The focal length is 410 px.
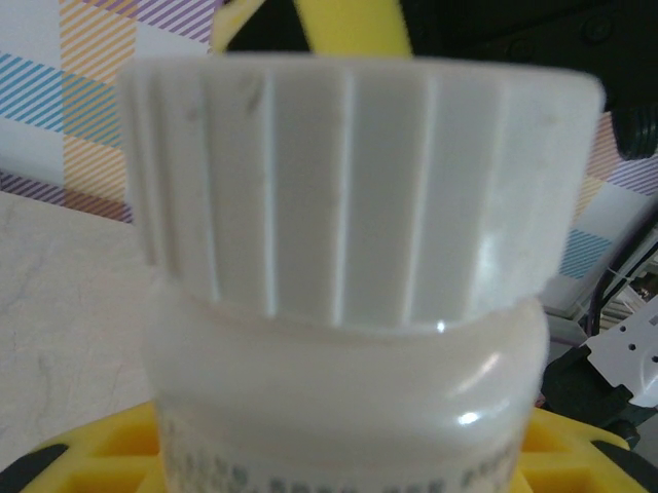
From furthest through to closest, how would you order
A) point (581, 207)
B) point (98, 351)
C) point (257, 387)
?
point (581, 207) → point (98, 351) → point (257, 387)

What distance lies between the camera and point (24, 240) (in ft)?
1.566

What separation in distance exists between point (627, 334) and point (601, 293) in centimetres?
39.3

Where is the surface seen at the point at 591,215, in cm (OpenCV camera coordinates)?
(43.2, -5.3, 64.4)

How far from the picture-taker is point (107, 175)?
599mm

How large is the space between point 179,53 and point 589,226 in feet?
2.205

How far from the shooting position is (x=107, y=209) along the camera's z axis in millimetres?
628

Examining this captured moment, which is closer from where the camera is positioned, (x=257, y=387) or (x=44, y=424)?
(x=257, y=387)

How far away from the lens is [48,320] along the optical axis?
40.3 centimetres

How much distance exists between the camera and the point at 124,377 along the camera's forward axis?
381 millimetres

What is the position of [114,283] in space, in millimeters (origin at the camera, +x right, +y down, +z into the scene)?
(-244, 42, 470)

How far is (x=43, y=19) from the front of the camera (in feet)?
1.596

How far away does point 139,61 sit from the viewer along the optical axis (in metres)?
0.515

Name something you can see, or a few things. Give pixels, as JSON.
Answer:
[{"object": "glossy white bottle", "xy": [350, 391]}]

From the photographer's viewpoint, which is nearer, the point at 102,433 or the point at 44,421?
the point at 102,433

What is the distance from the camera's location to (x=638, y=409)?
0.350m

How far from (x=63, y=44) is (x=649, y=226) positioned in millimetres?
897

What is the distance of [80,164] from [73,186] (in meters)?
0.041
